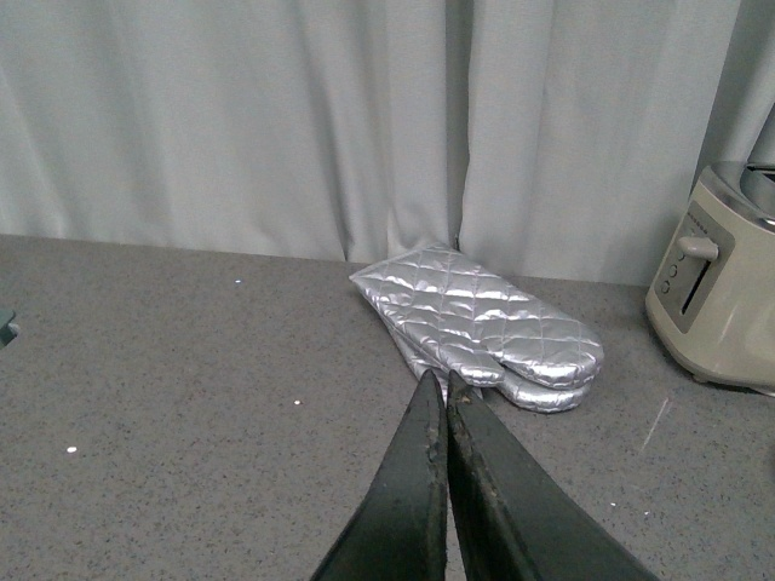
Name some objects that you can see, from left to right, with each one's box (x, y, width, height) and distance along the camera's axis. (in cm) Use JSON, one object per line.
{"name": "gray curtain", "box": [0, 0, 775, 283], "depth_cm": 54.0}
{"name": "silver oven mitt", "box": [351, 245, 252, 168], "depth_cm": 52.4}
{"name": "beige toaster", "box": [645, 162, 130, 231], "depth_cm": 44.9}
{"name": "gray curtain", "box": [696, 0, 79, 174], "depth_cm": 51.7}

